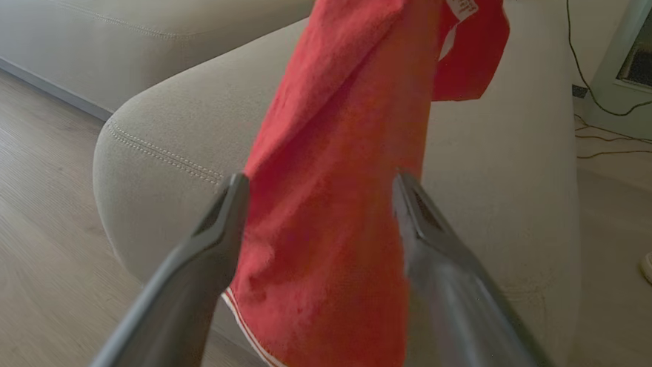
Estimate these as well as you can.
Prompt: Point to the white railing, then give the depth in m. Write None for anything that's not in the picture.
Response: None

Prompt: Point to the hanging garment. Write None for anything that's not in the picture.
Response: (340, 182)

